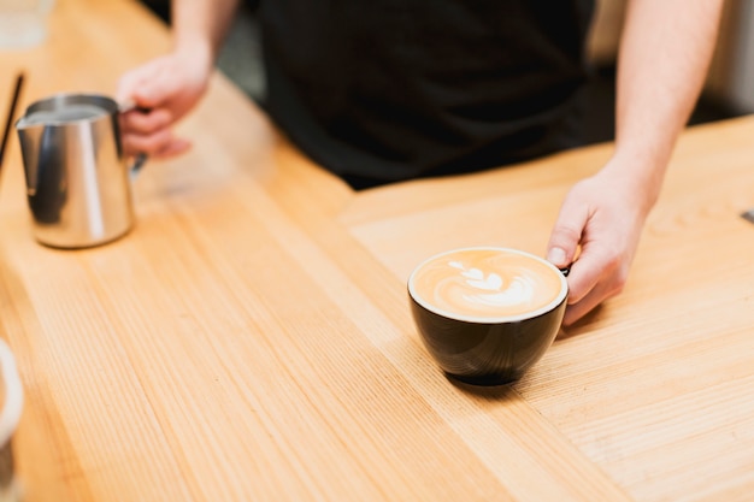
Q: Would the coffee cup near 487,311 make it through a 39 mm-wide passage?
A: No
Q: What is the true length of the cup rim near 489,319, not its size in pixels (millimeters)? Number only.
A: 98
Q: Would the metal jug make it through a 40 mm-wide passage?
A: No
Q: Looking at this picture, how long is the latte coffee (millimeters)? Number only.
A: 100
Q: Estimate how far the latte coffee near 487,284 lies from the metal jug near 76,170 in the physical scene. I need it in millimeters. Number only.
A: 344
